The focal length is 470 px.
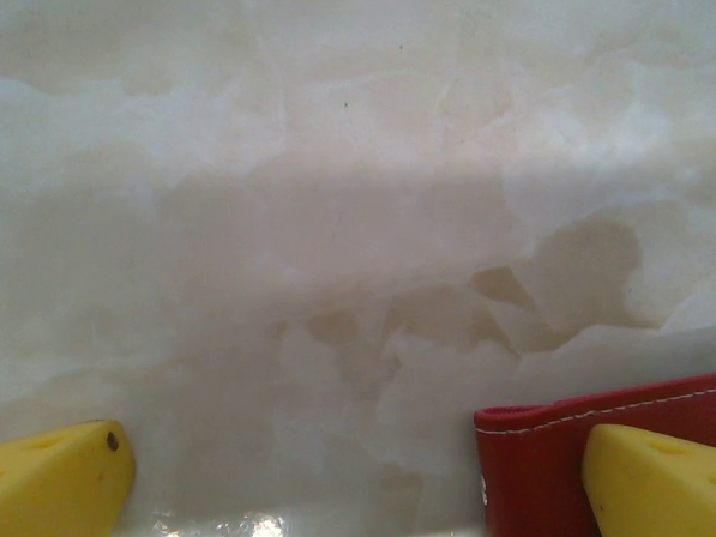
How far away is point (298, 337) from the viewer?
9.7 cm

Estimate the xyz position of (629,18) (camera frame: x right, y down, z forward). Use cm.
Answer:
(6.0, -5.5, 10.5)

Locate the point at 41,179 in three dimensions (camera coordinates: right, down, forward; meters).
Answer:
(-0.061, -0.017, 0.089)

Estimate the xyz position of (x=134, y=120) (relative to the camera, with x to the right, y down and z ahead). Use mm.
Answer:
(-44, -29, 91)

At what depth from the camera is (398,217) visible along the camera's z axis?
0.099 metres

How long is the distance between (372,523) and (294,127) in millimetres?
85

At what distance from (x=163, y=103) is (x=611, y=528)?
0.116m

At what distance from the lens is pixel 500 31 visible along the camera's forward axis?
10.1 cm

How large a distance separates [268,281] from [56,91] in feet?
0.178

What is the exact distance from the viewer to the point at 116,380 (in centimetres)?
9.2

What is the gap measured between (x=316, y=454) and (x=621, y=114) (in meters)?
0.100

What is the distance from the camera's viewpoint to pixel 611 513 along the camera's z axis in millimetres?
85

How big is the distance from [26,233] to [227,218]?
1.50 inches

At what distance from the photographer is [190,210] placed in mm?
93

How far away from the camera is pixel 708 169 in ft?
0.356

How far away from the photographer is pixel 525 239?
4.05 inches

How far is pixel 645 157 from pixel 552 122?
2.4 centimetres

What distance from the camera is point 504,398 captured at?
0.339 ft
